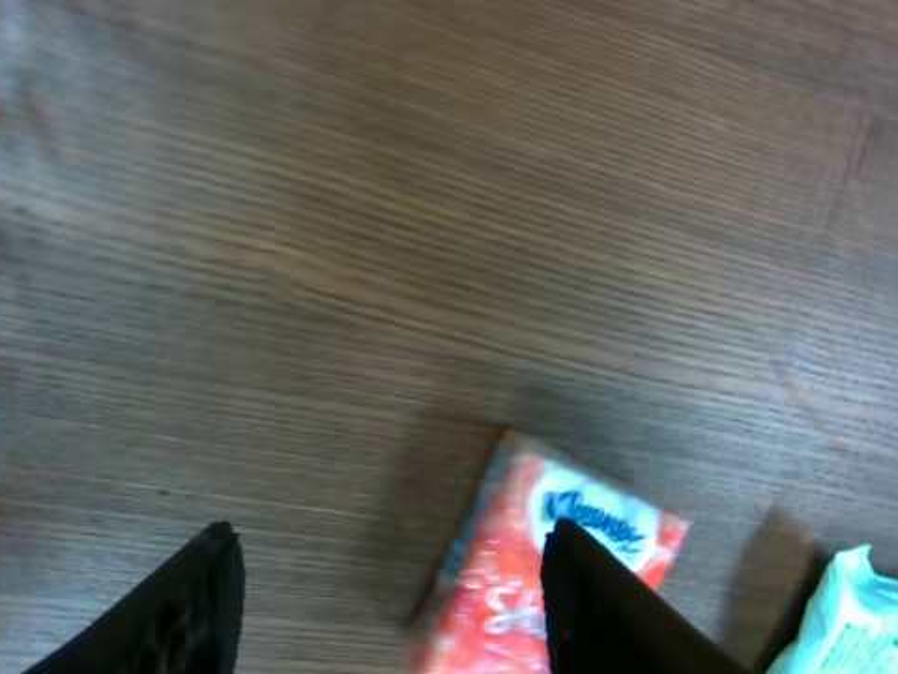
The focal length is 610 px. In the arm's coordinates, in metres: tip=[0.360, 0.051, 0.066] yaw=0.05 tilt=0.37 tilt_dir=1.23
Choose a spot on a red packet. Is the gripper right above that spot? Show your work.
Red packet: pixel (479, 630)
Where the gripper would land: (351, 425)
Error right in the picture ≈ 0.038 m
Error up in the picture ≈ -0.061 m
Picture right, in the arm's axes = (cos(yaw), sin(yaw)) = (cos(0.05), sin(0.05)) = (0.999, 0.050)
Picture up, in the arm's axes = (-sin(yaw), cos(yaw)) = (-0.050, 0.999)
Move = error right × picture right + error up × picture up = 0.038 × (0.999, 0.050) + (-0.061) × (-0.050, 0.999) = (0.041, -0.059) m
New position = tip + move = (0.360, 0.051) + (0.041, -0.059) = (0.401, -0.008) m
Distance to move = √(0.041² + (-0.059)²) = 0.072 m
Lined up (within 0.02 m)? 0.072 ≥ 0.02, so no
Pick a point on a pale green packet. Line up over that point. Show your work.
Pale green packet: pixel (887, 626)
Where the gripper would land: (351, 425)
Error right in the picture ≈ 0.160 m
Error up in the picture ≈ -0.060 m
Picture right, in the arm's axes = (cos(yaw), sin(yaw)) = (cos(0.05), sin(0.05)) = (0.999, 0.050)
Picture up, in the arm's axes = (-sin(yaw), cos(yaw)) = (-0.050, 0.999)
Move = error right × picture right + error up × picture up = 0.160 × (0.999, 0.050) + (-0.060) × (-0.050, 0.999) = (0.163, -0.052) m
New position = tip + move = (0.360, 0.051) + (0.163, -0.052) = (0.523, -0.001) m
Distance to move = √(0.163² + (-0.052)²) = 0.171 m
Lined up before the move (within 0.02 m)? 0.171 ≥ 0.02, so no
